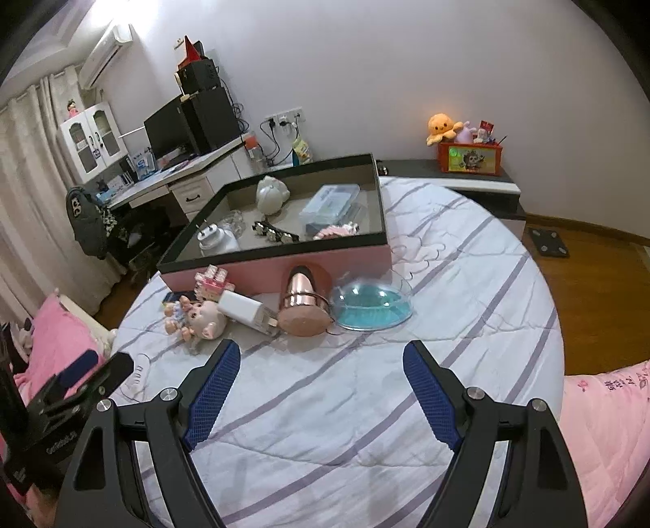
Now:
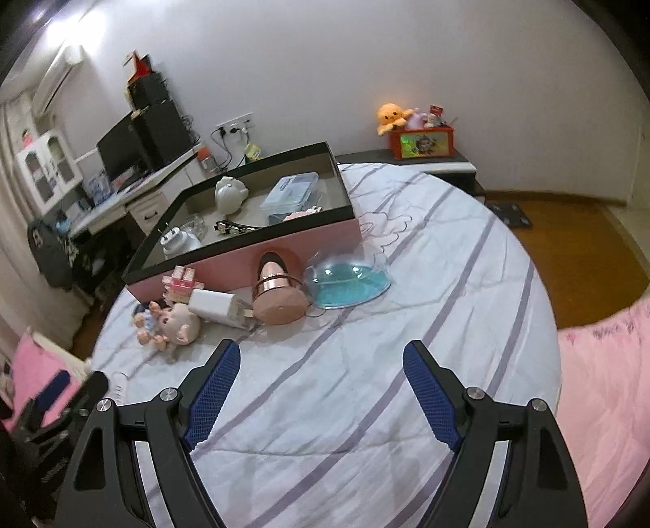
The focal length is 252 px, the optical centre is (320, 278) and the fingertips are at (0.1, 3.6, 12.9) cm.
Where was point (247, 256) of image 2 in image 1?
[279, 265]
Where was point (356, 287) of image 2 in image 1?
[379, 312]
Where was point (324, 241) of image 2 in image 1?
[355, 263]
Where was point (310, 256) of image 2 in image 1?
[339, 275]
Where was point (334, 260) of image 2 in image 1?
[362, 282]
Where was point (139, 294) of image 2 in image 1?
[171, 283]
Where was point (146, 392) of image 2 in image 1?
[166, 379]
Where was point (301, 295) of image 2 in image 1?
[325, 313]
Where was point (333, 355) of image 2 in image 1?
[345, 374]
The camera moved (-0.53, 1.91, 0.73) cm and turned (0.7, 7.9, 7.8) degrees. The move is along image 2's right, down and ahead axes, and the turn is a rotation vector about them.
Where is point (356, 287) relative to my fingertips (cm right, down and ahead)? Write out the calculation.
In image 1: (379, 312)
Lens distortion: small
Without the rotation = (379, 312) rotated by (-0.7, -7.9, -7.8) degrees = (348, 308)
Parallax in y = 308 - 287 = 21 px
Pixels from centre = 308 - 278 = 30 px
Depth = (focal length * move down - pixels from centre * move ahead) / parallax = (252 * 1.91 - 30 * 0.73) / 21 = (481.32 - 21.9) / 21 = 459.42 / 21 = 21.9 cm
Right of the camera = (x - centre x) * depth / focal length = (356 - 320) * 21.9 / 252 = 3.1 cm
Down from the camera = (y - centre y) * depth / focal length = (287 - 278) * 21.9 / 252 = 0.8 cm
From the fingertips = (right, down, depth) - fingertips = (3.1, 0.8, 21.9) - (0.1, 3.6, 12.9) = (3.0, -2.8, 9.0) cm
Would the fingertips close on that exact spot? no
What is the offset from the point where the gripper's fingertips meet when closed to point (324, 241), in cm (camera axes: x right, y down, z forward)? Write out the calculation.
In image 1: (355, 263)
Lens distortion: small
Without the rotation = (355, 263) rotated by (-0.7, -7.9, -7.8) degrees = (318, 264)
Parallax in y = 264 - 241 = 23 px
Pixels from centre = 264 - 278 = -14 px
Depth = (focal length * move down - pixels from centre * move ahead) / parallax = (252 * 1.91 - (-14) * 0.73) / 23 = (481.32 - (-10.22)) / 23 = 491.54 / 23 = 21.4 cm
Right of the camera = (x - centre x) * depth / focal length = (324 - 320) * 21.4 / 252 = 0.3 cm
Down from the camera = (y - centre y) * depth / focal length = (241 - 278) * 21.4 / 252 = -3.1 cm
From the fingertips = (right, down, depth) - fingertips = (0.3, -3.1, 21.4) - (0.1, 3.6, 12.9) = (0.2, -6.7, 8.5) cm
Would the fingertips close on that exact spot? no
